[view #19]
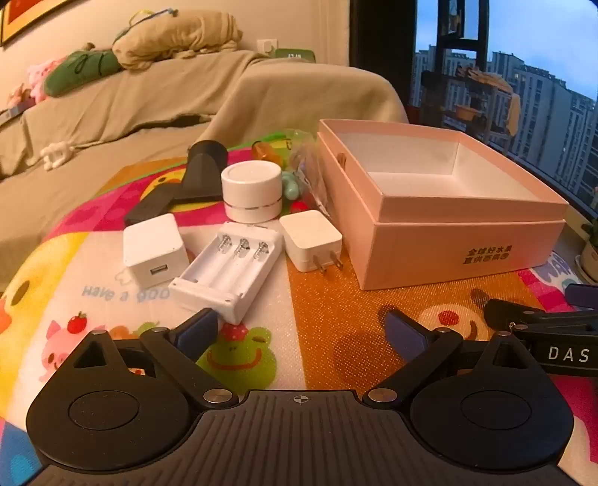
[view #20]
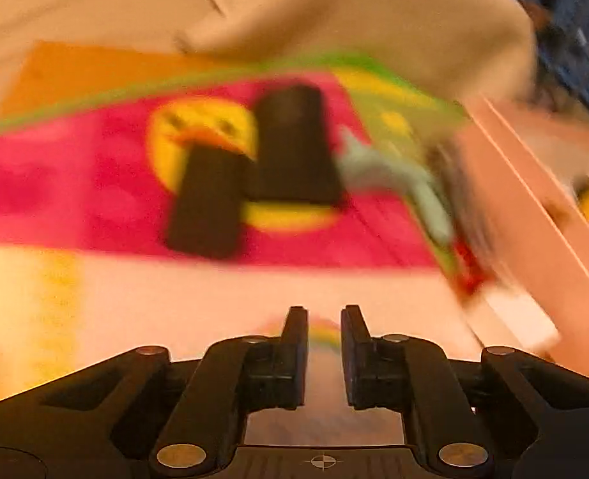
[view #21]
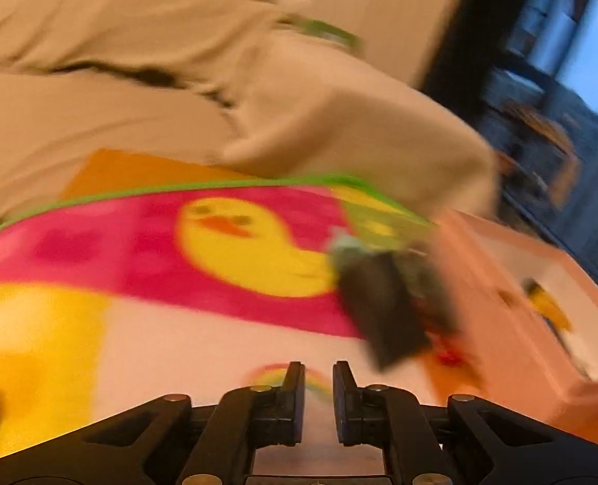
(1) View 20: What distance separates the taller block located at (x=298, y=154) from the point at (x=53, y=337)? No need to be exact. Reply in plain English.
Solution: approx 0.16 m
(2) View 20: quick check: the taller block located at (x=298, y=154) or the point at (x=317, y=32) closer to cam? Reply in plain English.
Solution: Closer: the taller block located at (x=298, y=154)
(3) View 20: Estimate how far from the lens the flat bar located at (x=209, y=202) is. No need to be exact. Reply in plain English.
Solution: I'd say 0.24 m.
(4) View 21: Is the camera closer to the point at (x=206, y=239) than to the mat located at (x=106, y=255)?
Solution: No
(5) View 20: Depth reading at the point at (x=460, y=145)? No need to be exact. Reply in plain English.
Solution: 0.31 m from the camera.
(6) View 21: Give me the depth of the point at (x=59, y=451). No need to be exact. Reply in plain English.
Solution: Maybe 0.06 m.
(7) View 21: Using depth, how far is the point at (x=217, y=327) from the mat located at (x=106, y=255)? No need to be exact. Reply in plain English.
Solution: About 0.08 m.
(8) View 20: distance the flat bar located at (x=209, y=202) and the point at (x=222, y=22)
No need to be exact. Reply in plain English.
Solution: 0.20 m or so.
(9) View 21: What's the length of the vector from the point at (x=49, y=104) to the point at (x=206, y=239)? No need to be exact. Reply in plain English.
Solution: I'd say 0.53 m.
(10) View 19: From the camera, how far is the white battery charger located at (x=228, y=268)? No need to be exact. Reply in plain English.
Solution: Depth: 0.18 m.
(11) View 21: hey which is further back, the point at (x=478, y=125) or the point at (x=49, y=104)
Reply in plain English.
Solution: The point at (x=478, y=125), by depth.
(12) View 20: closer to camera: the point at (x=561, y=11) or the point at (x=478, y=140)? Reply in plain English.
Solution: I'd say the point at (x=478, y=140).
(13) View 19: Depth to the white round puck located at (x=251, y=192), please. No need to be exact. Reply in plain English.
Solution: The white round puck located at (x=251, y=192) sits about 0.22 m away.
